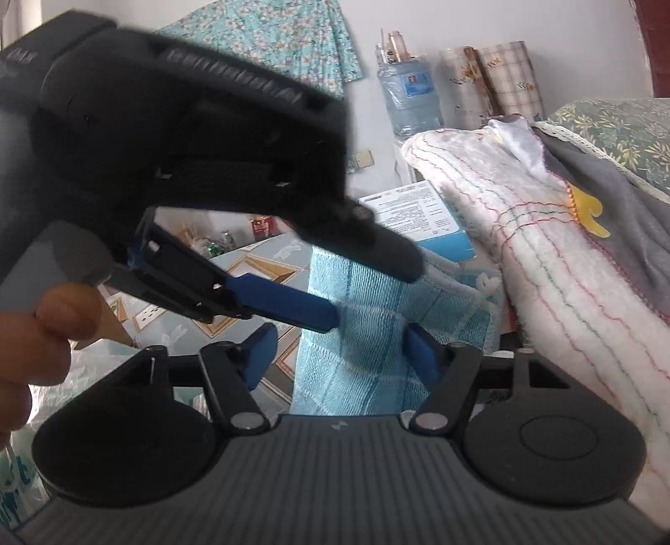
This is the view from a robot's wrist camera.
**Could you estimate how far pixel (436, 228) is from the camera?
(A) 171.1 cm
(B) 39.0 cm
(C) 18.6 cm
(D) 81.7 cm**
(C) 18.6 cm

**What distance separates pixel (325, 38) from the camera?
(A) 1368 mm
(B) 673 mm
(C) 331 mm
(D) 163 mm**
(A) 1368 mm

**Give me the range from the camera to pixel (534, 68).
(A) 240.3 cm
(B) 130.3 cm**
(B) 130.3 cm

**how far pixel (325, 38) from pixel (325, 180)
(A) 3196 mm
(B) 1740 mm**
(B) 1740 mm

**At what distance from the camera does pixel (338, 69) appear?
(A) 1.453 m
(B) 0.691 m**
(A) 1.453 m

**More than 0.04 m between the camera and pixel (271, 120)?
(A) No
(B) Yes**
(B) Yes

